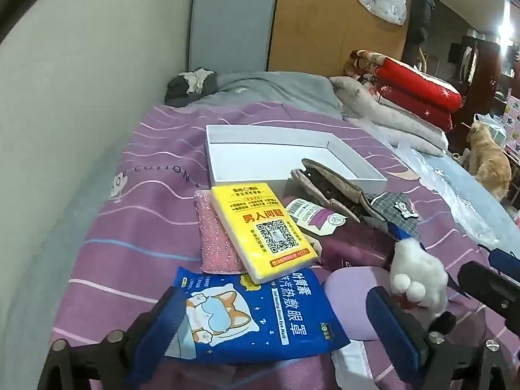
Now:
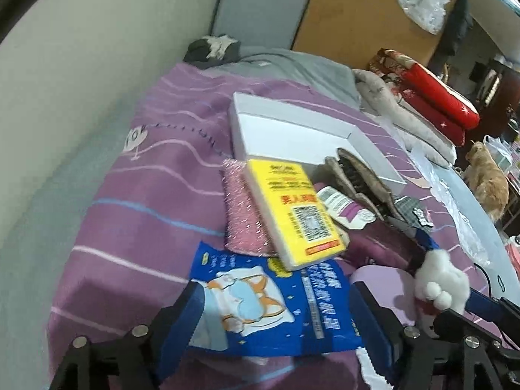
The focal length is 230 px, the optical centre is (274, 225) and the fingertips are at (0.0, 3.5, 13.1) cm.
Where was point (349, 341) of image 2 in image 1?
[317, 345]
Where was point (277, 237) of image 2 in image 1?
[242, 254]
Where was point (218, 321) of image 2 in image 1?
[189, 334]
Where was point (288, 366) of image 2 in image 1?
[259, 372]
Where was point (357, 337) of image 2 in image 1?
[326, 340]
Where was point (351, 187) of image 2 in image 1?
[321, 194]
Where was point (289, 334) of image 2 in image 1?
[254, 342]
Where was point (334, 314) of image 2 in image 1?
[301, 320]
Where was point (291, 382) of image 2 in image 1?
[263, 387]
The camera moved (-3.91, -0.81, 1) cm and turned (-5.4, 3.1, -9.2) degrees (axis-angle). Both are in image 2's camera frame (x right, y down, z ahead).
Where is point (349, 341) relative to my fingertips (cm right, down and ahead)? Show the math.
Same point in image 1: (317, 345)
Lens distortion: too large to triangulate
Estimated depth ≈ 13.3 cm
Right of the camera ≈ 5.0 cm
Down from the camera ≈ 7.6 cm
Offset = (right, down, depth) − fingertips = (5.0, 7.6, 13.3) − (0.0, 3.5, 13.1) = (5.0, 4.1, 0.2) cm
Between the fingers? no
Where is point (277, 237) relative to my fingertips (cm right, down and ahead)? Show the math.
Same point in image 1: (242, 254)
Lens distortion: small
With the camera's turn undone = (242, 254) rotated by (5.4, -3.1, 9.2) degrees = (227, 226)
Parallax in x = 227 − 277 = -50 px
Pixels from centre = 227 − 274 = -47 px
Depth = (focal length × move right − pixels from centre × move ahead) ÷ parallax = (230 × (-3.91) − (-47) × 1) ÷ (-50) = (-899.3 − (-47)) ÷ (-50) = -852.3 ÷ (-50) = 17.0 cm
Right of the camera = (x − centre x) × depth ÷ focal length = (277 − 274) × 17.0 ÷ 230 = 0.2 cm
Down from the camera = (y − centre y) × depth ÷ focal length = (237 − 225) × 17.0 ÷ 230 = 0.9 cm
Offset = (right, down, depth) − fingertips = (0.2, 0.9, 17.0) − (0.0, 3.5, 13.1) = (0.2, -2.6, 3.9) cm
Between the fingers? no
